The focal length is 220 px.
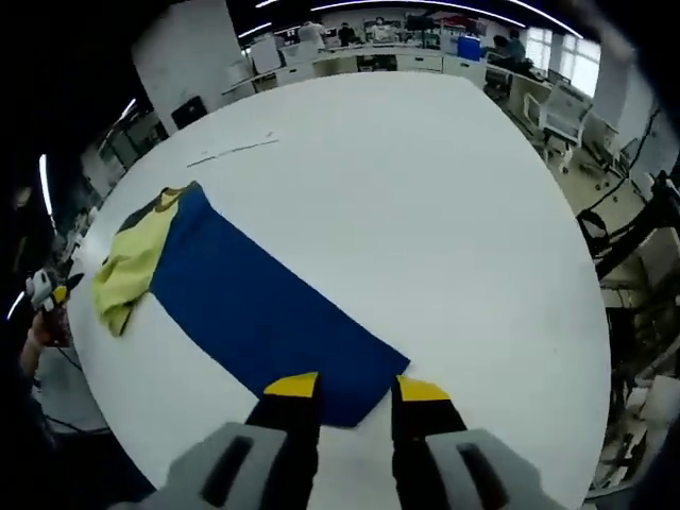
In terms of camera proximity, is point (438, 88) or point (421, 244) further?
point (438, 88)

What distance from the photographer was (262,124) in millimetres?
413

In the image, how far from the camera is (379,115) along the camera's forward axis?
1.099 feet

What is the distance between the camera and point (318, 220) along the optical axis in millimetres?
214

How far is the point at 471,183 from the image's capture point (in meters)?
0.214

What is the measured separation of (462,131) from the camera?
0.923 ft

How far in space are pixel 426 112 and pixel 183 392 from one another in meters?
0.548

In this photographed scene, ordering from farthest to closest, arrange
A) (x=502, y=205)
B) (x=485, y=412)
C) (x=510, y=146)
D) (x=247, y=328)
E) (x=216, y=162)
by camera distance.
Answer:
(x=216, y=162) → (x=510, y=146) → (x=502, y=205) → (x=247, y=328) → (x=485, y=412)

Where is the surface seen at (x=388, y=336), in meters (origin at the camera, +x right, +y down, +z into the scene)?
(0.024, 0.044, 0.150)

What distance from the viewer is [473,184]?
21.3 cm

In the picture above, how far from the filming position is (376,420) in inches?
4.77

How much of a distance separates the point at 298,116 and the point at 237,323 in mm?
450

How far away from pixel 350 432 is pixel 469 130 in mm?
427

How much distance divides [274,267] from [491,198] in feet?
0.762

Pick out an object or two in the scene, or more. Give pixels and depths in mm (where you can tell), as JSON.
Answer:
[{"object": "white tabletop", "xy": [446, 214], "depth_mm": 196}, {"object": "garment", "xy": [133, 260]}, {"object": "blue template", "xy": [260, 313], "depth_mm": 169}]

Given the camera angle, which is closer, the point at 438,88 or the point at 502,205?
the point at 502,205

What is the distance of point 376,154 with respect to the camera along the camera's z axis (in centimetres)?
26.2

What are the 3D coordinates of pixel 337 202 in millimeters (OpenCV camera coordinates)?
(-17, -72, 224)
